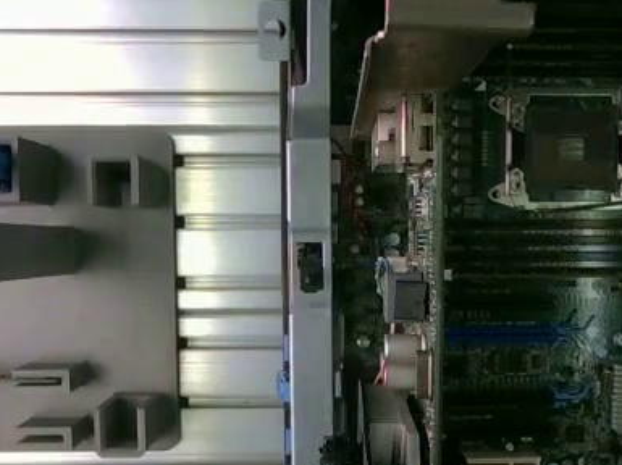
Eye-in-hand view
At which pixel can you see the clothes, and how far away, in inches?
I can't find the clothes in this picture.

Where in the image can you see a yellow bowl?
The camera can't see the yellow bowl from here.

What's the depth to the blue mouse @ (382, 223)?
I don't see the blue mouse anywhere in the frame.

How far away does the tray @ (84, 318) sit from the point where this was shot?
16.6 inches.

